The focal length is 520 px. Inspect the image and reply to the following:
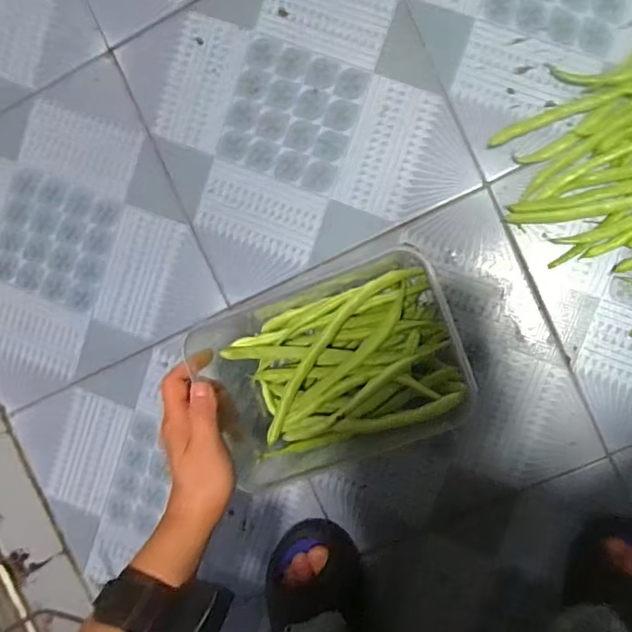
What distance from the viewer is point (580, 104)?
1.525ft

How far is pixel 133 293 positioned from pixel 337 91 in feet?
1.03

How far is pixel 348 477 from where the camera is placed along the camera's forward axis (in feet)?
1.85

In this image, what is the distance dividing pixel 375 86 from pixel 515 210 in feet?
0.62

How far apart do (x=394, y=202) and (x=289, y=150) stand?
12.1cm

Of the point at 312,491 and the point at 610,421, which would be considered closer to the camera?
the point at 610,421

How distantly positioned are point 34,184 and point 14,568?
16.41 inches

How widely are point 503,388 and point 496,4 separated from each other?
1.256 ft

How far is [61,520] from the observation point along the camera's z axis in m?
0.68

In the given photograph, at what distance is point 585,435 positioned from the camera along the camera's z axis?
0.49 meters

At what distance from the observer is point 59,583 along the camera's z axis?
0.66 m

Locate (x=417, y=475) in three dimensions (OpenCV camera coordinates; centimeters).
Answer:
(11.4, 17.1, 54.7)

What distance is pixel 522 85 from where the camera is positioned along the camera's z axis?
483 mm

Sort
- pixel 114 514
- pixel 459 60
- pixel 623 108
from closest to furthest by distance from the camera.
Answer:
pixel 623 108, pixel 459 60, pixel 114 514

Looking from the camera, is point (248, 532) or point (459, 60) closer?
point (459, 60)

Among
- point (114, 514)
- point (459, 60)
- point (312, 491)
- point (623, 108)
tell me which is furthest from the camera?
point (114, 514)

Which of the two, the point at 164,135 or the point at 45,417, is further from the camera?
the point at 45,417

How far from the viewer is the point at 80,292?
25.88 inches

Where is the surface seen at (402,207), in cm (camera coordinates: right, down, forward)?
(9.4, -11.2, 52.7)

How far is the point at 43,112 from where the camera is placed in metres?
0.64

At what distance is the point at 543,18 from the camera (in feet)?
1.56

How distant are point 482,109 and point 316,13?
19.4cm

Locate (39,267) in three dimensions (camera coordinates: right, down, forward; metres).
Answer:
(-0.299, -0.055, 0.674)
